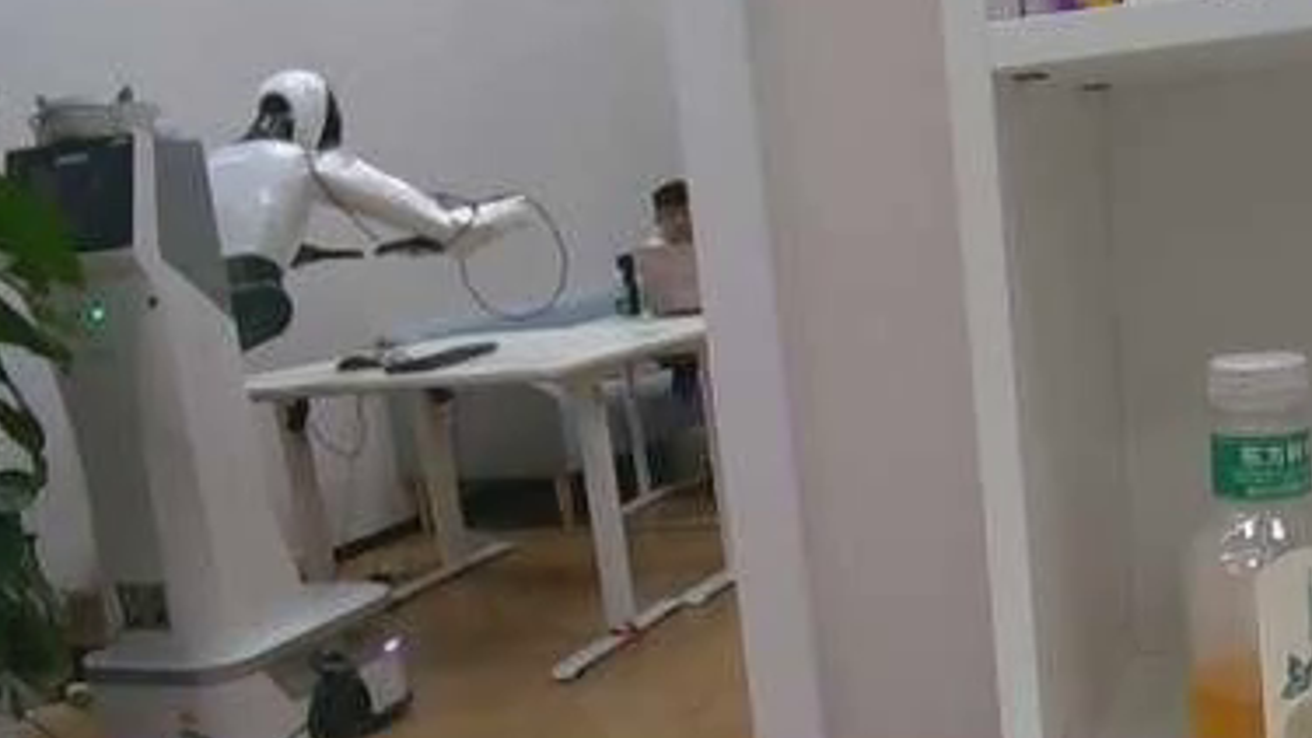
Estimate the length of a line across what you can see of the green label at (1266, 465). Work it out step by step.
Real size ≈ 3.9 cm
Edge pixels: (1211, 468), (1309, 464)
Size in the image = √((1309 − 1211)² + (468 − 464)²) = 98 px
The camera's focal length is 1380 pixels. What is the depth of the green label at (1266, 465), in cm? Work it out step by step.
Distance = focal length × real size ÷ size in the image = 1380 × 3.9 ÷ 98 = 54.9 cm
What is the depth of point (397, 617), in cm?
387.1
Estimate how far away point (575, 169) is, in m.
5.397
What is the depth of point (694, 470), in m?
5.179
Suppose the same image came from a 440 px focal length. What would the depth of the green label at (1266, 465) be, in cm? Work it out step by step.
Distance = focal length × real size ÷ size in the image = 440 × 3.9 ÷ 98 = 17.5 cm
